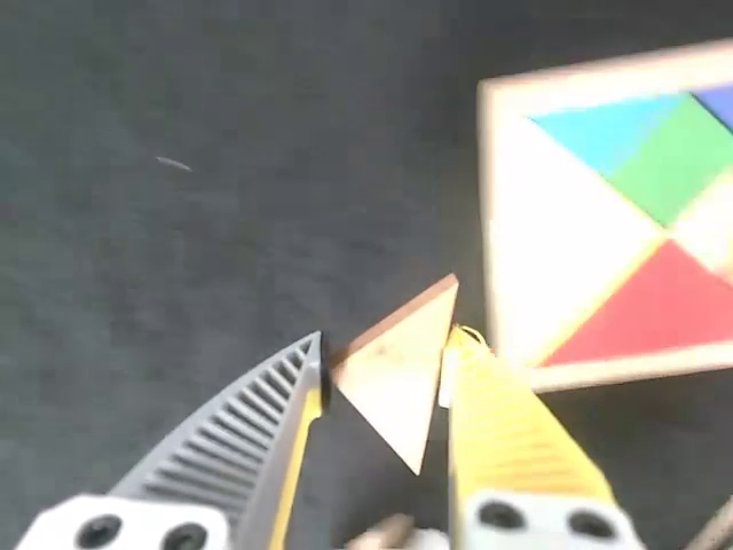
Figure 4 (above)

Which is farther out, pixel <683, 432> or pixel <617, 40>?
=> Pixel <683, 432>
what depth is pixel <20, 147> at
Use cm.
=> 18.6 cm
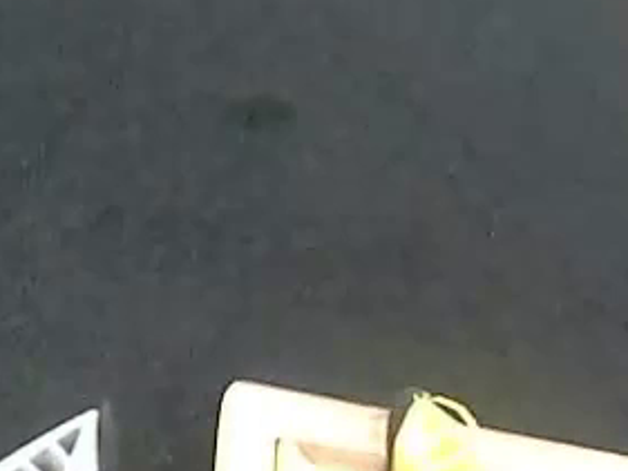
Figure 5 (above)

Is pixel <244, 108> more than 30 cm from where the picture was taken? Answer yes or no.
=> No
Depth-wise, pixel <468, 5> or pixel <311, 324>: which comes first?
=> Pixel <311, 324>
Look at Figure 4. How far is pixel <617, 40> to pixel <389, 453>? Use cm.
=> 18.3 cm
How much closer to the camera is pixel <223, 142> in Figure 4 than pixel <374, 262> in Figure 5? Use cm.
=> 5.0 cm
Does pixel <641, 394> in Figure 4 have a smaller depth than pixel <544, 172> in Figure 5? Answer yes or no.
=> Yes
